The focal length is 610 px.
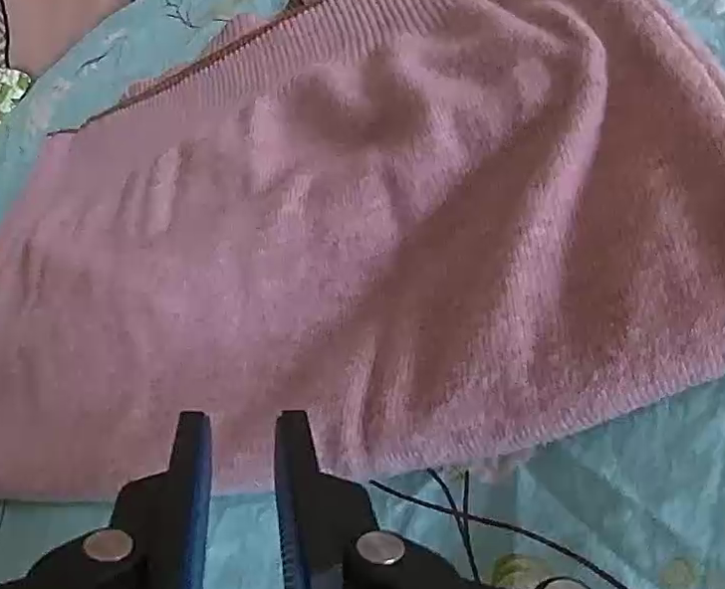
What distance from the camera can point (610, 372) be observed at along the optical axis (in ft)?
0.43

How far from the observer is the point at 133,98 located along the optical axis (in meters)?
0.39

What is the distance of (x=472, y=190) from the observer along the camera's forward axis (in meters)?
0.19

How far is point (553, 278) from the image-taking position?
15.5 cm

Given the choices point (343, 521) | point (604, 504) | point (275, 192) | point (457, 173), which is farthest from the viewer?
point (275, 192)

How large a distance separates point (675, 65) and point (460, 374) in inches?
4.36

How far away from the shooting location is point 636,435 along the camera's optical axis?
0.13 meters

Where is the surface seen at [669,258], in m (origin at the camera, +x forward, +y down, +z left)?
(0.134, -0.008, -0.074)

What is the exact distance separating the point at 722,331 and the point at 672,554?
0.158 ft

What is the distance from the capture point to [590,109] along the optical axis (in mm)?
170

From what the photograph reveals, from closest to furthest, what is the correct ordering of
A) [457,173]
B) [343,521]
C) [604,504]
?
[343,521], [604,504], [457,173]

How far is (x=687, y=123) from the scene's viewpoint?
14.5 cm

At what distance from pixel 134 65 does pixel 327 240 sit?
32.7cm

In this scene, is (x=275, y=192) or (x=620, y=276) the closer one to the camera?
(x=620, y=276)

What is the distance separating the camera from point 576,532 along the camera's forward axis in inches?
5.16

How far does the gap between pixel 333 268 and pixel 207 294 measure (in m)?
0.06

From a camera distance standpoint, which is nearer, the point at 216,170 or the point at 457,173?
the point at 457,173

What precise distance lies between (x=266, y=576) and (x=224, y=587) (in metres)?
0.02

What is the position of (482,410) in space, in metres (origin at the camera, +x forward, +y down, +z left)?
(0.151, 0.029, -0.031)

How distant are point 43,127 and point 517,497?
1.733 feet

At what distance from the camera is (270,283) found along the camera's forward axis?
0.23 metres

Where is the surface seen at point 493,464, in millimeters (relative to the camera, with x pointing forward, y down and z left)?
(159, 45, -36)

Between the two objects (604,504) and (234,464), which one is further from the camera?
(234,464)
